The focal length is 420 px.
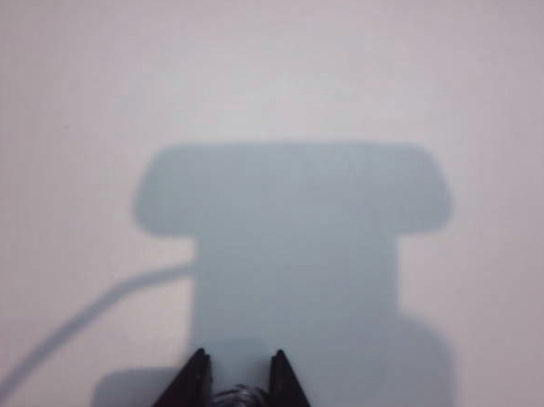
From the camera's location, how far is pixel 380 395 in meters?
0.105

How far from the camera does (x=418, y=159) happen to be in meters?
0.113

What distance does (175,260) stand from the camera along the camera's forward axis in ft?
0.357

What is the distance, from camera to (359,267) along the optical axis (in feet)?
0.359

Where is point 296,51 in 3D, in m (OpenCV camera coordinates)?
(0.007, -0.042, 0.117)

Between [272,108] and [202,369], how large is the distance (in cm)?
6.8

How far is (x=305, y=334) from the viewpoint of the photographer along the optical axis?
0.107m

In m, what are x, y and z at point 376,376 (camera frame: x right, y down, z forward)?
(0.026, 0.044, 0.106)

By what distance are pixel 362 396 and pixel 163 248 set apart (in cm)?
6.3

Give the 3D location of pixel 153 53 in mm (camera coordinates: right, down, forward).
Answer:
(-32, -41, 116)

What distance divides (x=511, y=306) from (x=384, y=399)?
0.134 ft

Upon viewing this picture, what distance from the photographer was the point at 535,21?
4.68 inches

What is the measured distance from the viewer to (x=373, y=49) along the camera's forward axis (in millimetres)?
117

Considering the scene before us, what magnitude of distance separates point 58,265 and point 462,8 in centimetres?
13.0

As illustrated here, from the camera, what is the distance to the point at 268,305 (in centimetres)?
10.8

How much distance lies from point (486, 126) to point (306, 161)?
5.1cm

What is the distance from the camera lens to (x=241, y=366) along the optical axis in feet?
0.347

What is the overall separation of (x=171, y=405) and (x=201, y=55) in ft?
0.284
